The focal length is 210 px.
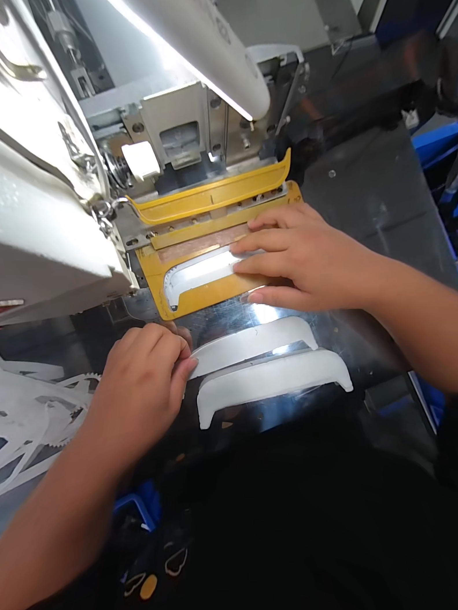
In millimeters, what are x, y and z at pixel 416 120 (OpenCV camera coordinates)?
(367, -360, 416)

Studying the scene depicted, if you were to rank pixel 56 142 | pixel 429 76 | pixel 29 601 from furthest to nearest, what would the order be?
pixel 429 76 → pixel 29 601 → pixel 56 142

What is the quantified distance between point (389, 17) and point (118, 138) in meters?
0.537

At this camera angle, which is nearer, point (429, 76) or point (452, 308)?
point (452, 308)

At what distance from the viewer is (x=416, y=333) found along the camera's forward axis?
0.783ft

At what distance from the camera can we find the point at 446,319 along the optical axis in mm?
232

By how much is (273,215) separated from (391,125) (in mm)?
264

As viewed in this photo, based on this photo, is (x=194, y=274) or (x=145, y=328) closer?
(x=145, y=328)

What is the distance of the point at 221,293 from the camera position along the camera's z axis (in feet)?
0.915

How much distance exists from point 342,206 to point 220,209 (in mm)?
171

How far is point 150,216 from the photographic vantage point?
0.238m

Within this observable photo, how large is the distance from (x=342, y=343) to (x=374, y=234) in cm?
15.6

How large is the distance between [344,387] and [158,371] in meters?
0.235

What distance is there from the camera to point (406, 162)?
0.963 feet

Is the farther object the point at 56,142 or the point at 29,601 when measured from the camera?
the point at 29,601

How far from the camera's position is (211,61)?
75mm

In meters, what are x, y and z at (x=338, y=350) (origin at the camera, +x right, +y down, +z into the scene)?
(0.149, 0.063, 0.292)

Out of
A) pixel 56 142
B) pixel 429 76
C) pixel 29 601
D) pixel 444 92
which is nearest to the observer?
pixel 56 142

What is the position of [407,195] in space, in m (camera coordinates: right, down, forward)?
(0.242, -0.149, 0.290)

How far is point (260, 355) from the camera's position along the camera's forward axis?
11.21 inches

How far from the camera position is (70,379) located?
27.3cm

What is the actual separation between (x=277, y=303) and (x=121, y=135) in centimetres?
20.8

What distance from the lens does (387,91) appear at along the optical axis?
0.814 feet
